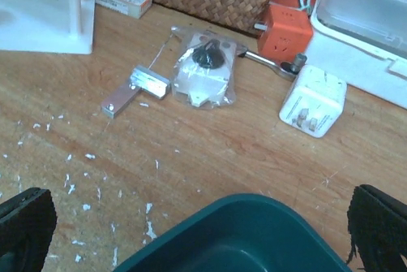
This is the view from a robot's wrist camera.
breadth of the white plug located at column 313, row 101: 5.7 cm
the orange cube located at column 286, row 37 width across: 6.3 cm
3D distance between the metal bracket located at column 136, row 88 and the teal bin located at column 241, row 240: 19.3 cm
